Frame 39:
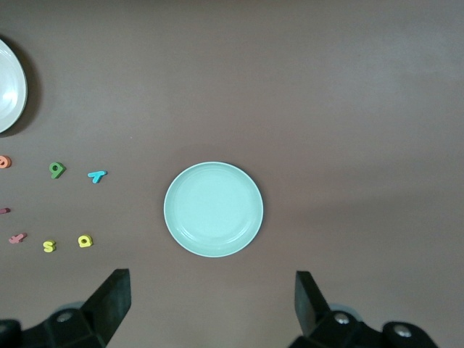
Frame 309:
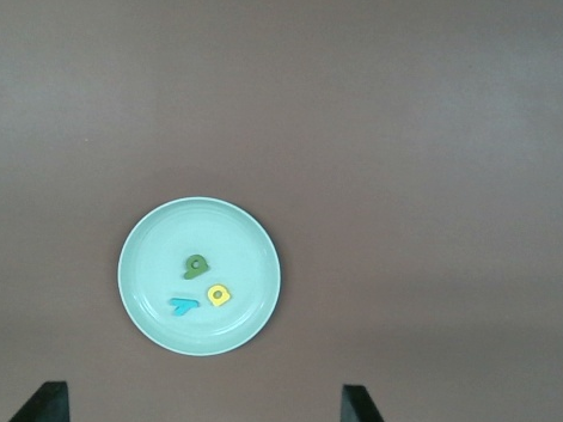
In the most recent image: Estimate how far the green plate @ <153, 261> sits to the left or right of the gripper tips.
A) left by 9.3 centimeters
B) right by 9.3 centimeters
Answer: A)
